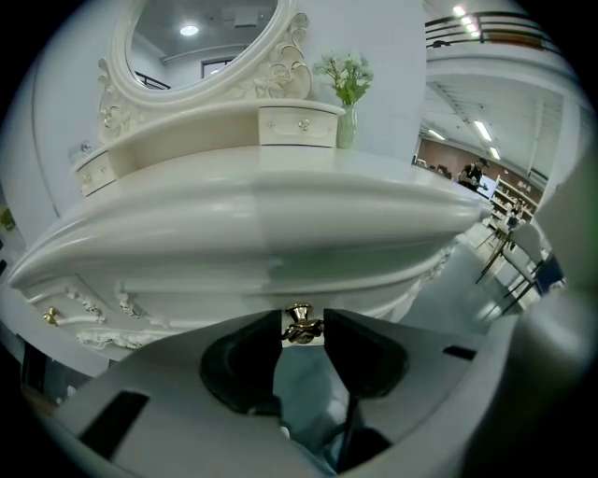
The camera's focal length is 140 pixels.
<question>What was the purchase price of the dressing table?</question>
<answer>The photo cannot show its price.</answer>
<question>Between pixel column 306, row 110 and the small brass knob at pixel column 301, row 325, which is nearer the lens? Reply in plain English.</question>
<answer>The small brass knob at pixel column 301, row 325 is closer.</answer>
<question>How distant is pixel column 234, row 124 from the small brass knob at pixel column 301, row 325? Reply in plain English.</question>
<answer>Estimated: 37.3 cm.</answer>
<question>In terms of distance from the camera, by what margin does pixel column 280, row 113 exceed pixel column 342, row 319? Reply in plain English.</question>
<answer>by 13.6 cm</answer>
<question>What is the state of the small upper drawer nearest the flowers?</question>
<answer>Shut</answer>
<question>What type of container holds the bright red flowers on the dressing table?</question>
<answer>The flowers are white rather than red, and they stand in a vase.</answer>
